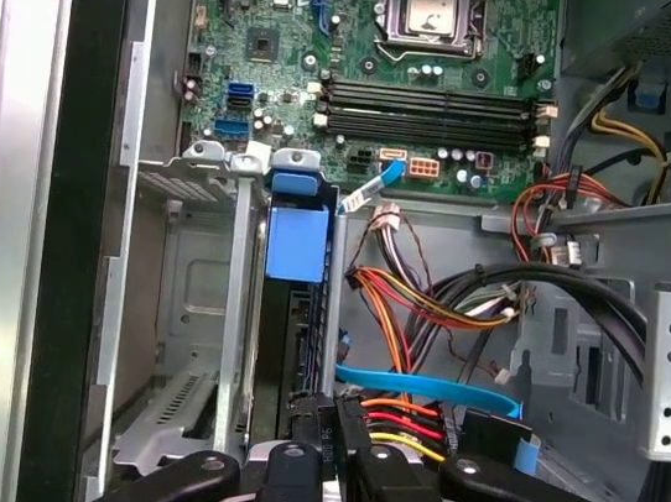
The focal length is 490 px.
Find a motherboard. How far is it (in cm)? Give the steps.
Location: (369, 47)
Endpoints: (191, 46), (554, 66)
Apparent span = √((554 − 191)² + (66 − 46)²) = 364 px
Actual span ≈ 24.8 cm
Distance from the camera = focal length × actual span ÷ apparent span = 490 × 24.8 ÷ 364 = 33.4 cm
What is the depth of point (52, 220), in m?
0.165
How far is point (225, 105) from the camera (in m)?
0.327
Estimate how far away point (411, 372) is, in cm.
26.9
